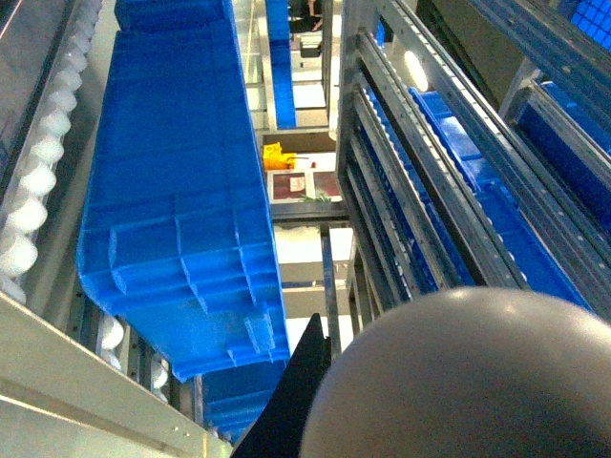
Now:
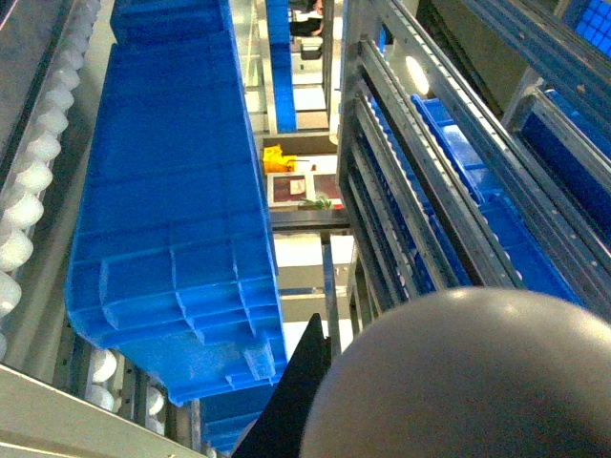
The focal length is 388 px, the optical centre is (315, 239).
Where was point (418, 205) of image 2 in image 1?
[415, 194]
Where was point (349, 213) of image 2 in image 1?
[348, 204]
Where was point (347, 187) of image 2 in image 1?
[346, 179]
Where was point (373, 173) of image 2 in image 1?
[372, 164]
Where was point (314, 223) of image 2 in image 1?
[313, 215]
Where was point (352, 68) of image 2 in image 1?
[350, 61]
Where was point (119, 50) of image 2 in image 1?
[124, 37]
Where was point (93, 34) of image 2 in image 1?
[98, 22]
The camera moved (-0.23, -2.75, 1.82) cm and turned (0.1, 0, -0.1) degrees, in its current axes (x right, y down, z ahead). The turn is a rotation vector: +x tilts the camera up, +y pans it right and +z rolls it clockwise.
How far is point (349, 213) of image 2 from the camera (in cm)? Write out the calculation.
Match in image 1: (348, 204)
Lens distortion: small
Corrected for the turn = (348, 204) rotated by (-0.1, 0, 0.1) degrees = (348, 205)
Shift in y = 205 - 213 = -8 px, too small to triangulate
Depth by eye ~ 143.7 cm
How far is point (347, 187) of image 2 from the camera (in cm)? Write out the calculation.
Match in image 1: (346, 179)
Lens distortion: small
Corrected for the turn = (346, 179) rotated by (-0.1, 0, 0.1) degrees = (346, 180)
Shift in y = 180 - 187 = -7 px, too small to triangulate
Depth by eye ~ 140.7 cm
